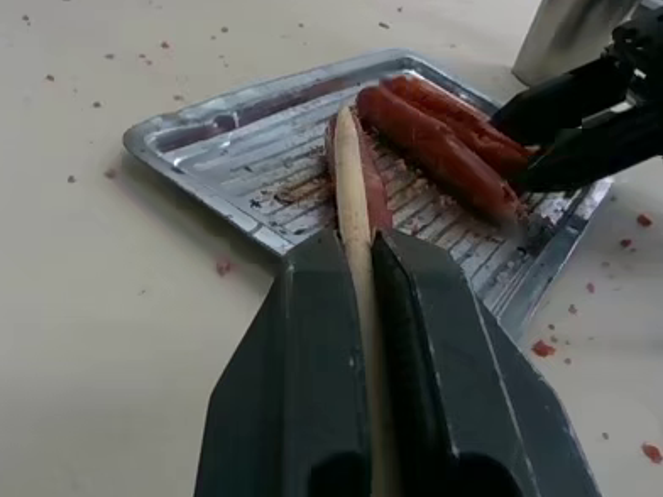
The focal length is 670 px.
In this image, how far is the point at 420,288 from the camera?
7.7 cm

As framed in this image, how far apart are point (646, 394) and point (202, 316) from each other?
0.148 metres

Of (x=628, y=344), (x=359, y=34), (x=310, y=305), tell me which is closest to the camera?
(x=310, y=305)

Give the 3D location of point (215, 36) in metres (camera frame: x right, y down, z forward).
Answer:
(-0.061, -0.110, 0.338)

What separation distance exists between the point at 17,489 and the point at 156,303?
62mm

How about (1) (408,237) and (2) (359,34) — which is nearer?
(1) (408,237)

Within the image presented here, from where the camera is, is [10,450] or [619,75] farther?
[619,75]

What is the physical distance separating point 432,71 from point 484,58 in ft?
0.346

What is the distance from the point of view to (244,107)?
26.5 cm

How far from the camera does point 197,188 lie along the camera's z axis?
21.4cm

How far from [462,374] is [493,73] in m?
0.431

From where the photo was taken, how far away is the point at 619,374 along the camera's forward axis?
9.00 inches

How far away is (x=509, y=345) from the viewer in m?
0.072

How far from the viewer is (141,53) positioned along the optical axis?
0.295 metres

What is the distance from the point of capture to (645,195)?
1.199 feet

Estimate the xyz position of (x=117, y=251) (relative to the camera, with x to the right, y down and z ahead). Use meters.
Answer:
(-0.062, 0.001, 0.191)

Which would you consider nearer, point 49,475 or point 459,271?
point 459,271

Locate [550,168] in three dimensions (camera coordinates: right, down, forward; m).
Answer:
(0.092, -0.034, 0.284)

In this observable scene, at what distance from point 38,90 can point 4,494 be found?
0.533 feet

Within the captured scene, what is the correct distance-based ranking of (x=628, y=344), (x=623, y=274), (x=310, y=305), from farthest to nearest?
(x=623, y=274), (x=628, y=344), (x=310, y=305)

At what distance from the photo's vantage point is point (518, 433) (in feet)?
0.207

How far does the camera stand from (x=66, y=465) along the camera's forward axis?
0.448 ft

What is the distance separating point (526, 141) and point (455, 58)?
158mm
